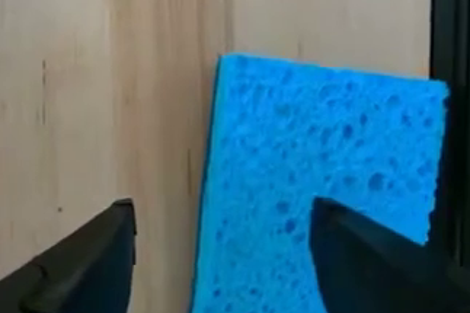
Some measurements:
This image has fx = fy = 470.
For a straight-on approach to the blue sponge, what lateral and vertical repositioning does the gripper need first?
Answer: 0.024 m to the right / 0.017 m up.
